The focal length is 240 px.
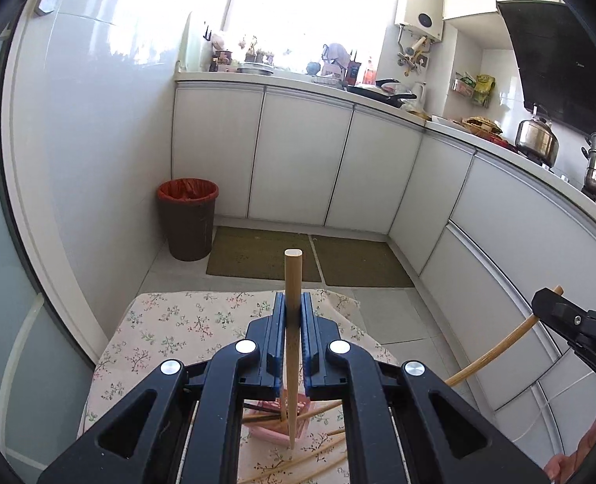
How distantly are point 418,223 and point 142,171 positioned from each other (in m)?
1.224

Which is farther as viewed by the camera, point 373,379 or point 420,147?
point 420,147

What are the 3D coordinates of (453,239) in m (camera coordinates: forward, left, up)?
(0.844, -0.638, 0.010)

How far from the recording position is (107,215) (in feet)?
1.722

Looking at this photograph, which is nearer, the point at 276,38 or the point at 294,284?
the point at 294,284

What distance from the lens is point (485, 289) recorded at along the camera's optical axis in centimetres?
64.6

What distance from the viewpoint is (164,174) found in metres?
0.925

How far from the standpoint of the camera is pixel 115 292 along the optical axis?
23.28 inches

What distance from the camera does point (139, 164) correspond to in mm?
676

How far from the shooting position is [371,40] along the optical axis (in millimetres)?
1191

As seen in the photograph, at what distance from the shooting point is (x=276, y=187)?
113.5 cm

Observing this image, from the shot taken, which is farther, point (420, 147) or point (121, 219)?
point (420, 147)

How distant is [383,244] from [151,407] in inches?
57.99

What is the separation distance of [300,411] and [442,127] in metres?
1.162

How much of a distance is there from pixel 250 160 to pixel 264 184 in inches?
5.47

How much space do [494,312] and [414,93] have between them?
1.431 metres

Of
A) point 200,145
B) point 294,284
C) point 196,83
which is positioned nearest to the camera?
point 294,284

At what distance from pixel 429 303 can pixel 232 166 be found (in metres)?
1.118

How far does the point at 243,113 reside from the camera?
914 mm

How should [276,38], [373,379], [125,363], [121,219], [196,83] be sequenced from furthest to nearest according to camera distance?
[276,38] > [196,83] > [121,219] > [125,363] > [373,379]

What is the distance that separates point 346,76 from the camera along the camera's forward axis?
4.225ft

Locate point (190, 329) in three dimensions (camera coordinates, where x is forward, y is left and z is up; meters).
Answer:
(0.431, 0.217, -0.178)

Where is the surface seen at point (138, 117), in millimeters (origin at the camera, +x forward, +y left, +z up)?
(579, 516, 406)
